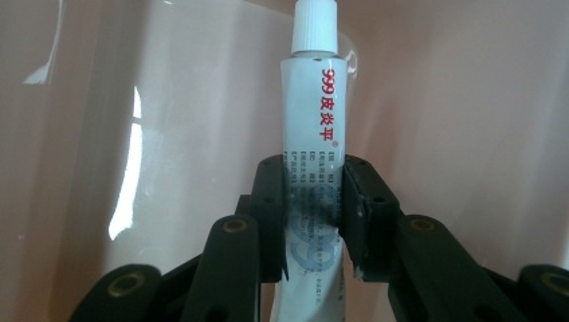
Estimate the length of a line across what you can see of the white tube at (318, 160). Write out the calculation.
Real size ≈ 1.9 cm
Opposite edges: (284, 160), (344, 161)
Size in the image = √((344 - 284)² + (161 - 160)²) = 60 px
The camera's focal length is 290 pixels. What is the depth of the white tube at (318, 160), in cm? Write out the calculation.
Distance = focal length · real size / size in the image = 290 · 1.9 / 60 = 9.2 cm
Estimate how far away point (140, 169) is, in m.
0.158
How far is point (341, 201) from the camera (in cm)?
9.5
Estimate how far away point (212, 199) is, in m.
0.169
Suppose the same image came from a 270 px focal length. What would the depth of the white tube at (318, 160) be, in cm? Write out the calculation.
Distance = focal length · real size / size in the image = 270 · 1.9 / 60 = 8.6 cm
